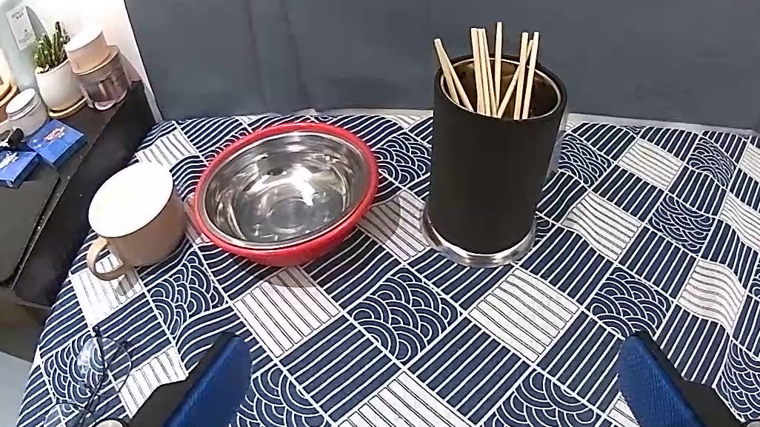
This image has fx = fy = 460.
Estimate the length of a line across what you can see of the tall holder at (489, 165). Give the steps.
Actual size ≈ 9.9 cm
Edges: (431, 159), (548, 169)
Size in pixels = sqrt((548 - 431)^2 + (169 - 159)^2) = 117 px
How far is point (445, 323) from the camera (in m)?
0.386
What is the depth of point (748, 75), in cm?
53.0
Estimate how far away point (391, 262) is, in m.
0.424
